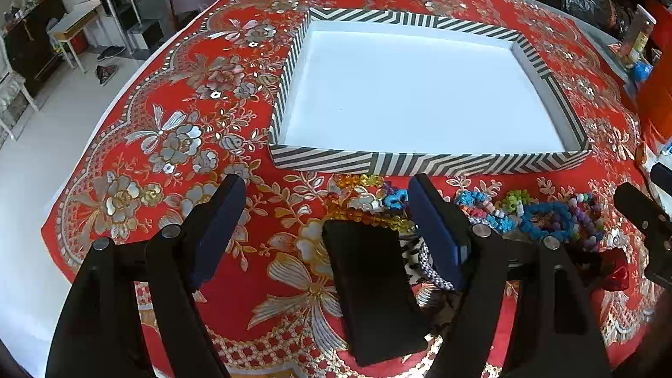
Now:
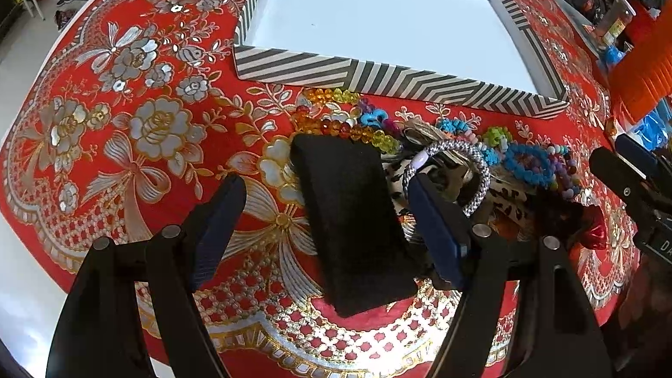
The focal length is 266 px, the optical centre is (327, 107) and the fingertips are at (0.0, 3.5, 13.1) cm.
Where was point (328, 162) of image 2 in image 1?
[351, 235]
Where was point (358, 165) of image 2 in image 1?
[377, 239]
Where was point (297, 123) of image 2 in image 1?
[328, 207]
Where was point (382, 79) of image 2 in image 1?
[402, 165]
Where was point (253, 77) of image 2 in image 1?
[288, 167]
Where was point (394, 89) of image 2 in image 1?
[415, 170]
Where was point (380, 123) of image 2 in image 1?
[401, 203]
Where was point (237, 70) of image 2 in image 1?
[274, 161]
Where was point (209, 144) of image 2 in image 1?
[253, 225]
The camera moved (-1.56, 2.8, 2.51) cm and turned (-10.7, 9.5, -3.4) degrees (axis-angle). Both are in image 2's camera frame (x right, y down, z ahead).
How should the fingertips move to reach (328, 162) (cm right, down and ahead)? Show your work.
Same point in image 1: (351, 235)
Lens distortion: too large to triangulate
Estimated depth ~ 13.8 cm
Right of the camera = (x - centre x) * depth / focal length = (328 - 327) * 13.8 / 266 = 0.1 cm
Down from the camera = (y - centre y) * depth / focal length = (162 - 107) * 13.8 / 266 = 2.9 cm
Offset = (right, down, depth) - fingertips = (0.1, 2.9, 13.8) - (0.0, 3.5, 13.1) = (0.1, -0.6, 0.7) cm
Would the fingertips close on that exact spot? maybe
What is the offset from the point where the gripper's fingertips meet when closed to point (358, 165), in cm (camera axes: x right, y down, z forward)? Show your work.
Same point in image 1: (377, 239)
Lens distortion: too large to triangulate
Estimated depth ~ 13.9 cm
Right of the camera = (x - centre x) * depth / focal length = (358 - 327) * 13.9 / 266 = 1.6 cm
Down from the camera = (y - centre y) * depth / focal length = (165 - 107) * 13.9 / 266 = 3.0 cm
Offset = (right, down, depth) - fingertips = (1.6, 3.0, 13.9) - (0.0, 3.5, 13.1) = (1.6, -0.5, 0.8) cm
Would the fingertips close on that exact spot? maybe
